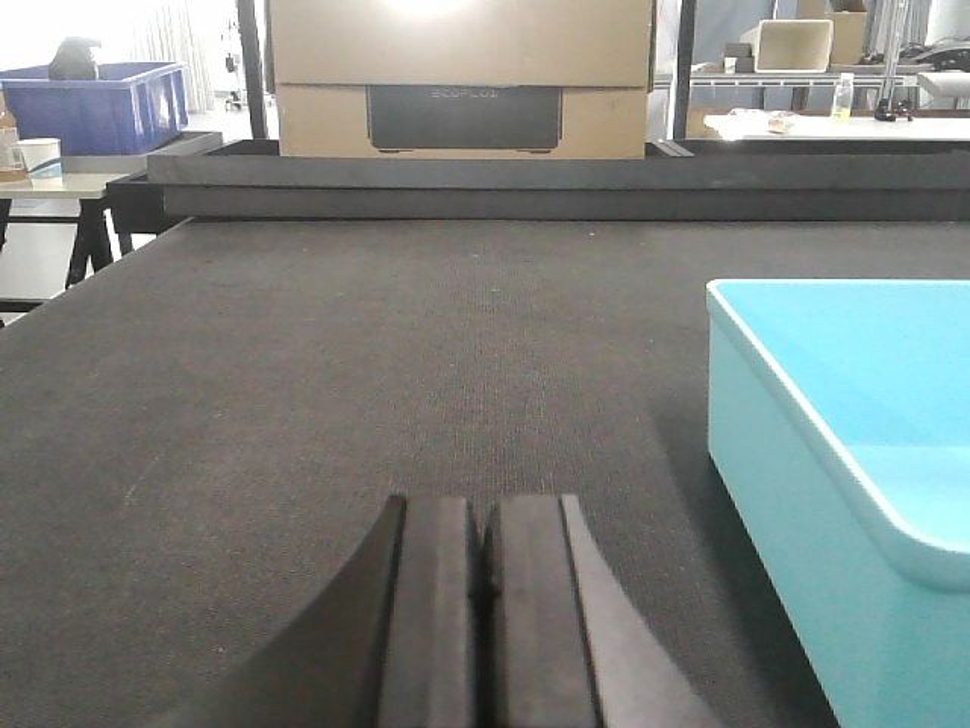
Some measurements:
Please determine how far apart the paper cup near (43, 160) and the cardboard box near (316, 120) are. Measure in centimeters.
Looks like 70.8 centimetres.
